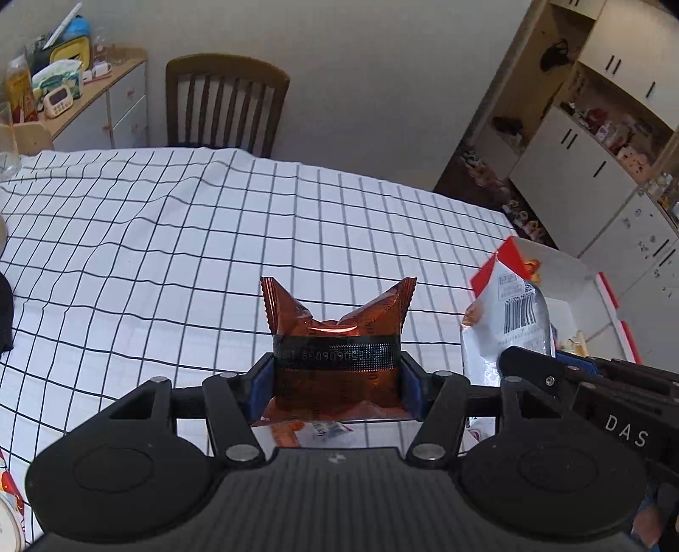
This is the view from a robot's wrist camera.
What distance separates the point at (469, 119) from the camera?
40.4 inches

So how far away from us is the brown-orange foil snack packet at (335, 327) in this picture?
4.7 inches

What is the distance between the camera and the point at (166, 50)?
26.8 inches

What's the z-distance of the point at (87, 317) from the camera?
9.7 inches

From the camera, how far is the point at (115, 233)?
12.3 inches

